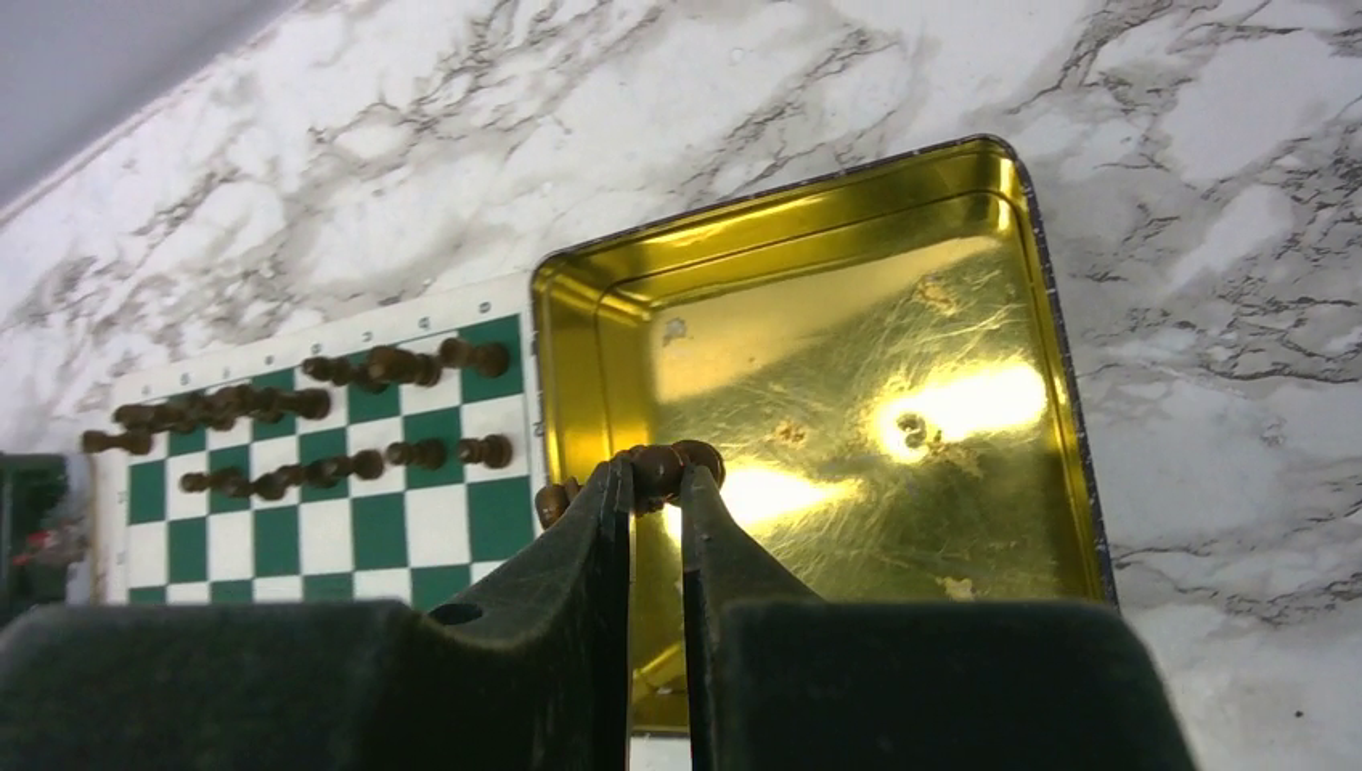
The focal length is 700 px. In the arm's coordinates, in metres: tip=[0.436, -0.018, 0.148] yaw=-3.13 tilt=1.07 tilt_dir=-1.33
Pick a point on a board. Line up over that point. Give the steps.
Board: at (399, 537)
Spot straight below the gripper: (805, 484)
Gap right in the image ≈ -0.202 m
Gap up in the image ≈ -0.022 m
Image right, in the arm's axes = (cos(yaw), sin(yaw)) = (cos(-3.13), sin(-3.13)) = (-1.000, -0.012)
Image up, in the arm's axes = (-sin(yaw), cos(yaw)) = (0.012, -1.000)
Move = gap right * image right + gap up * image up = -0.202 * (-1.000, -0.012) + (-0.022) * (0.012, -1.000) = (0.202, 0.024) m
Goal = tip + move = (0.436, -0.018) + (0.202, 0.024) = (0.638, 0.006) m
Length of the move = sqrt(0.202^2 + 0.024^2) = 0.203 m
Lined up to begin with (within 0.02 m)? 0.203 >= 0.02, so no
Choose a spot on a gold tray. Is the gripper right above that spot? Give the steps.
Gold tray: at (815, 325)
Spot straight below the gripper: (805, 484)
Gap right in the image ≈ 0.007 m
Gap up in the image ≈ 0.061 m
Image right, in the arm's axes = (cos(yaw), sin(yaw)) = (cos(-3.13), sin(-3.13)) = (-1.000, -0.012)
Image up, in the arm's axes = (-sin(yaw), cos(yaw)) = (0.012, -1.000)
Move = gap right * image right + gap up * image up = 0.007 * (-1.000, -0.012) + 0.061 * (0.012, -1.000) = (-0.006, -0.061) m
Goal = tip + move = (0.436, -0.018) + (-0.006, -0.061) = (0.430, -0.079) m
Length of the move = sqrt((-0.006)^2 + (-0.061)^2) = 0.061 m
Lined up (within 0.02 m)? 0.061 >= 0.02, so no
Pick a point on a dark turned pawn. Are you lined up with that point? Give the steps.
Dark turned pawn: at (134, 440)
Spot straight below the gripper: (805, 484)
Gap right in the image ≈ -0.406 m
Gap up in the image ≈ 0.032 m
Image right, in the arm's axes = (cos(yaw), sin(yaw)) = (cos(-3.13), sin(-3.13)) = (-1.000, -0.012)
Image up, in the arm's axes = (-sin(yaw), cos(yaw)) = (0.012, -1.000)
Move = gap right * image right + gap up * image up = -0.406 * (-1.000, -0.012) + 0.032 * (0.012, -1.000) = (0.406, -0.027) m
Goal = tip + move = (0.436, -0.018) + (0.406, -0.027) = (0.842, -0.045) m
Length of the move = sqrt(0.406^2 + (-0.027)^2) = 0.407 m
Lined up (within 0.02 m)? 0.407 >= 0.02, so no
